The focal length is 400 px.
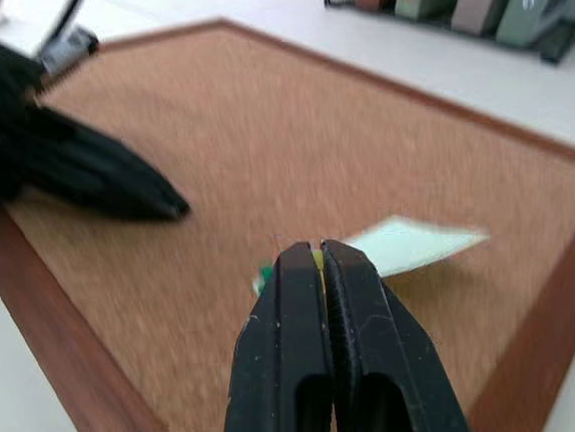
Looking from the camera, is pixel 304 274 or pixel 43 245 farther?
pixel 43 245

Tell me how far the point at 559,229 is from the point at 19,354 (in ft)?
0.754

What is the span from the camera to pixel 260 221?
17.7 centimetres

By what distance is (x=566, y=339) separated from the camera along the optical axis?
0.450ft

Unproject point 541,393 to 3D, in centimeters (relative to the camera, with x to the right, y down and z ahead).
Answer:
(7.8, 5.4, 12.1)

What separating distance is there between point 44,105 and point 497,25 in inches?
18.90

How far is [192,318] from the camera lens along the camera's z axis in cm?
13.5

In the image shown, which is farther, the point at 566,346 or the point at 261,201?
the point at 261,201

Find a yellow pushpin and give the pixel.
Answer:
(319, 261)

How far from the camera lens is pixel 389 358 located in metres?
0.060

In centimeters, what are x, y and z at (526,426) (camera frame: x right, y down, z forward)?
(6.9, 6.0, 11.3)

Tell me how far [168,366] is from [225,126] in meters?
0.155

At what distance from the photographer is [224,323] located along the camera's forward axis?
135 mm

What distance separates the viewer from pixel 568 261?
0.169 meters

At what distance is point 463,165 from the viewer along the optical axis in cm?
22.3

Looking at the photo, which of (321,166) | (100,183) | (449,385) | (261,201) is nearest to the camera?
(449,385)

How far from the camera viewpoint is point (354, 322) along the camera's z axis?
66mm

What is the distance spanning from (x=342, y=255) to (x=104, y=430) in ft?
0.267
